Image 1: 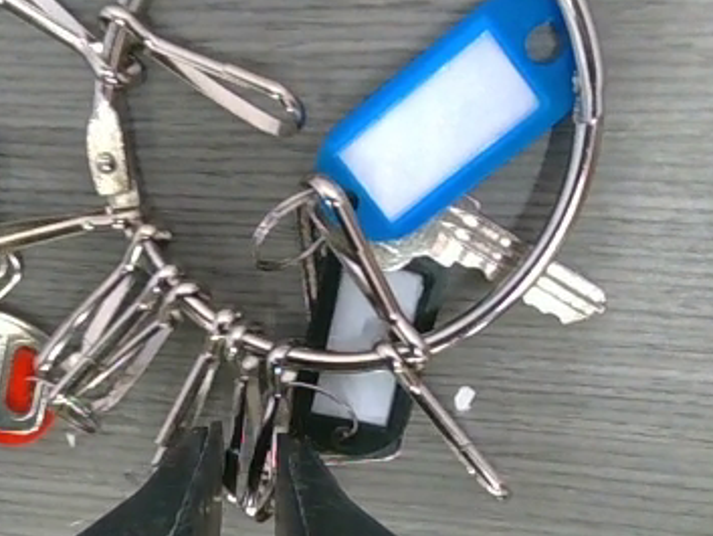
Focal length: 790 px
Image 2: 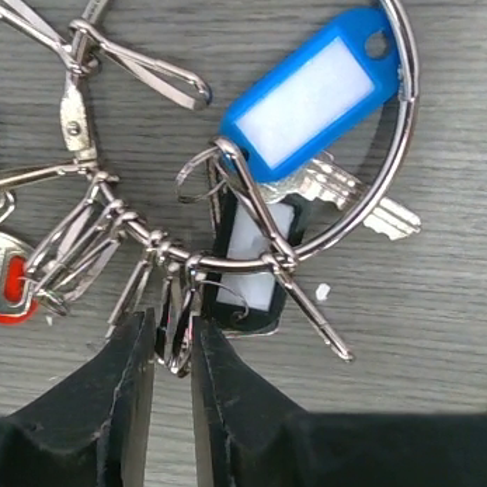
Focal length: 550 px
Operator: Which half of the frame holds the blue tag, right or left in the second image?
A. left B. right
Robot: B
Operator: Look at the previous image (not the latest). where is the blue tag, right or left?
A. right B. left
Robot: A
